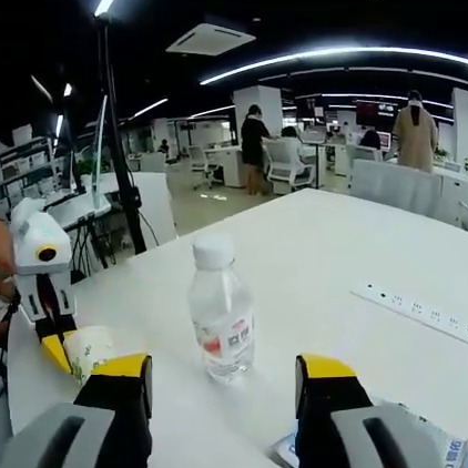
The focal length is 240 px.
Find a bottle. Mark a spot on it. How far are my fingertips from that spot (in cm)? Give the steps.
Where the fingertips would meet: pixel (238, 346), depth: about 12.8 cm
Bottle: pixel (220, 297), depth: about 19.2 cm
Ahead = object depth - fingertip depth = 19.2 - 12.8 = 6.4 cm
Right of the fingertips: about -1.0 cm
Down from the fingertips: about -1.7 cm
Distance = sqrt(ahead^2 + right^2 + down^2) = sqrt(6.4^2 + (-1.0)^2 + (-1.7)^2) = 6.7 cm
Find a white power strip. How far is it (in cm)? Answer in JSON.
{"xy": [369, 290], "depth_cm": 35.6}
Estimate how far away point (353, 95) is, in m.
4.03
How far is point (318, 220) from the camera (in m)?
0.66
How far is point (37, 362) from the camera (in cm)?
26.8
